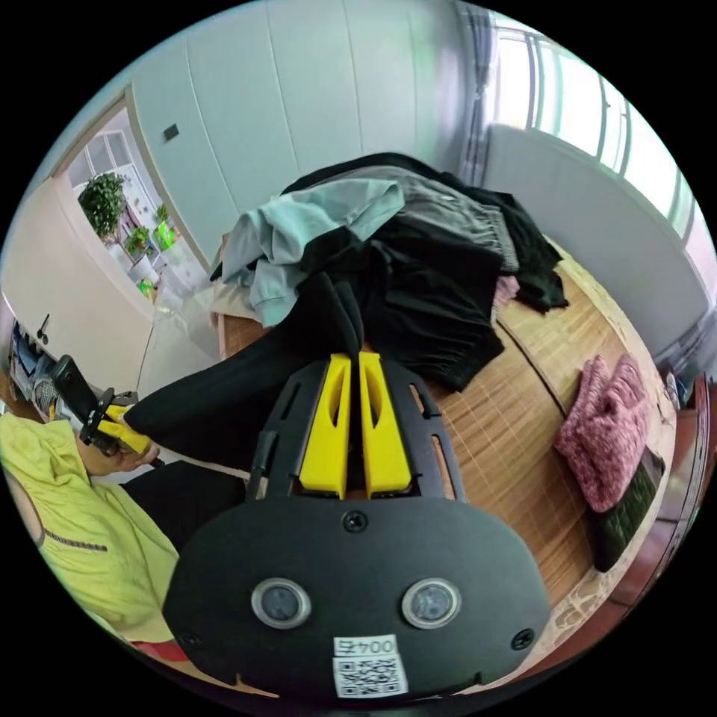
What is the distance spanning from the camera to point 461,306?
380 millimetres

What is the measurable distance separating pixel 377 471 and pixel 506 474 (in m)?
0.399

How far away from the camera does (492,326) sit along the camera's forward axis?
14.55 inches

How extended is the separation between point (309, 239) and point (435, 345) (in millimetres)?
335

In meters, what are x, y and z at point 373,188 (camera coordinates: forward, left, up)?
(0.376, -0.036, 0.390)

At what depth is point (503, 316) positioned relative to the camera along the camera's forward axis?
0.454m

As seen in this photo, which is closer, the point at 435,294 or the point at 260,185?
the point at 435,294

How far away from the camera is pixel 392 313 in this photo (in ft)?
1.350

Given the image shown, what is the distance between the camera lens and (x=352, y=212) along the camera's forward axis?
39.8cm

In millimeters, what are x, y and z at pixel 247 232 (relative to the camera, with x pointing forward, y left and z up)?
(392, 255, 299)

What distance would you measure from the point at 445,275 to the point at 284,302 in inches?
13.59

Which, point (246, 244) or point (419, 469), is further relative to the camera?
point (246, 244)

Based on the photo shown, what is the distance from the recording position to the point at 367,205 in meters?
0.390

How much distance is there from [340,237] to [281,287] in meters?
0.163

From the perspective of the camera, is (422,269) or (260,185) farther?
(260,185)

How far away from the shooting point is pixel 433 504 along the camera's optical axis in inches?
1.84

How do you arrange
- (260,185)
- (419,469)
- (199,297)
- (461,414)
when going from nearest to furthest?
(419,469), (461,414), (260,185), (199,297)

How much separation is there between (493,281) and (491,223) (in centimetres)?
20.1

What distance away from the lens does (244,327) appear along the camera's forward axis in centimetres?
49.8

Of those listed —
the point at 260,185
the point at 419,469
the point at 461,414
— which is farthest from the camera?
the point at 260,185

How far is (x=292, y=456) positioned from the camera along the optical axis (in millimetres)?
65

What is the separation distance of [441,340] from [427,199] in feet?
1.147

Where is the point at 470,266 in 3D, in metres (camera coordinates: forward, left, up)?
(0.365, -0.233, 0.195)
